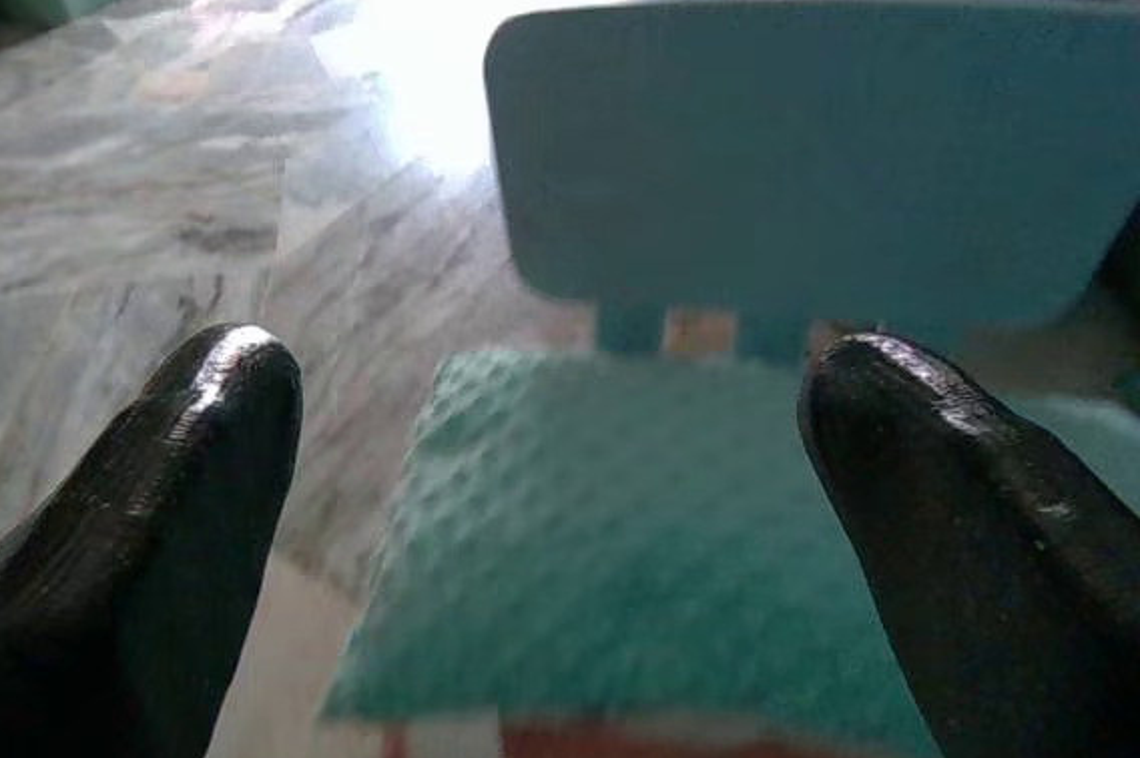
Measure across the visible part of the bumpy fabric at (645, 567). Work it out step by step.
Actual size ~ 19.8 cm
Endpoints: (635, 710), (661, 360)
Size in the image = sqrt((661 - 635)**2 + (710 - 360)**2) = 351 px
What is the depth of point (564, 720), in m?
0.42
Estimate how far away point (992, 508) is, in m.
0.07
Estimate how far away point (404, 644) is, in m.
0.42
